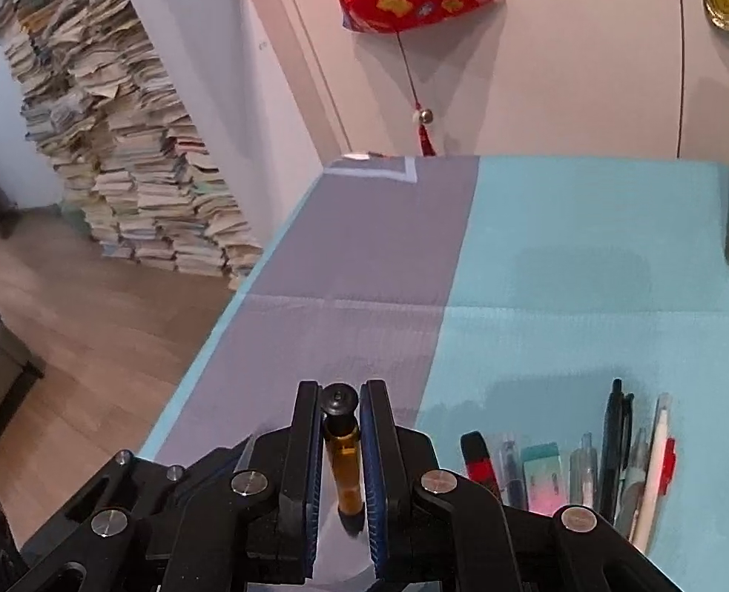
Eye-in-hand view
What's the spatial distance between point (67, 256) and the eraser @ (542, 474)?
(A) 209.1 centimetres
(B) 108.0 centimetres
(A)
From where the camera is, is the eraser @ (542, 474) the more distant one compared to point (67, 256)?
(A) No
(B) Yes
(A)
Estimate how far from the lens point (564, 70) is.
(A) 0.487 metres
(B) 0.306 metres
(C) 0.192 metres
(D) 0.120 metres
(A)
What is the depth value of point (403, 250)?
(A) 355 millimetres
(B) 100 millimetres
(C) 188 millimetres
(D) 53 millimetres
(A)
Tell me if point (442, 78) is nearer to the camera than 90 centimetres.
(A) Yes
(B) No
(A)
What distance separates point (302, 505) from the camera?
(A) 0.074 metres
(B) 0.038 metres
(A)
